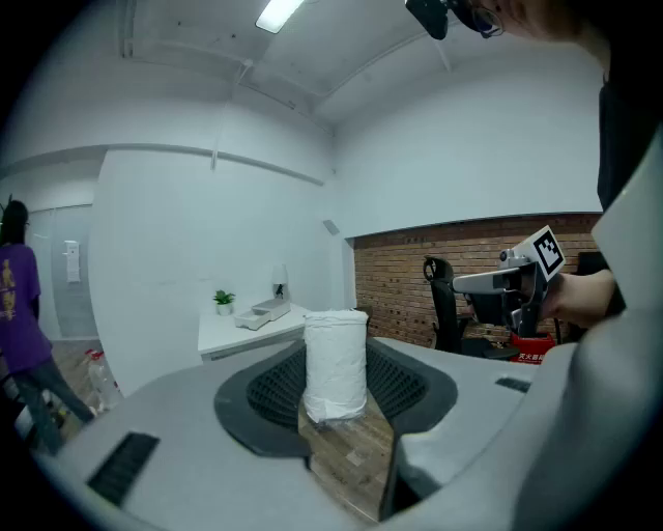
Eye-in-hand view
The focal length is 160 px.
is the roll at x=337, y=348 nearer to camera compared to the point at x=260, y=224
yes
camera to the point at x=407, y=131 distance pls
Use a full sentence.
As far as I can tell, the point at x=407, y=131 is 1.24 m from the camera.
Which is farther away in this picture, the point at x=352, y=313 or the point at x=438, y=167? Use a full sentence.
Of the point at x=352, y=313 and the point at x=438, y=167, the one with the larger depth is the point at x=438, y=167.
